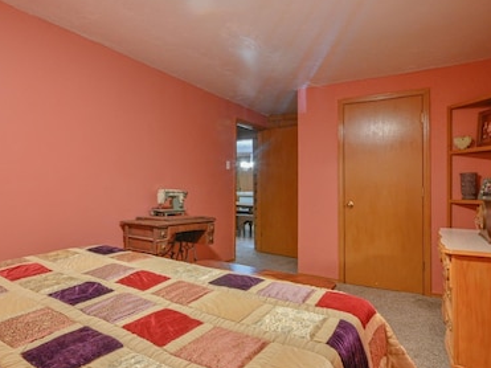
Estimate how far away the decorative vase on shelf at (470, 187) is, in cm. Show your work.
Endpoints: (469, 172), (469, 199)
Actual size: about 25.4 cm
Apparent size = 199 - 172 = 27 px
Focal length: about 320 px
Distance from the camera = focal length * actual size / apparent size = 320 * 25.4 / 27 = 301.0 cm
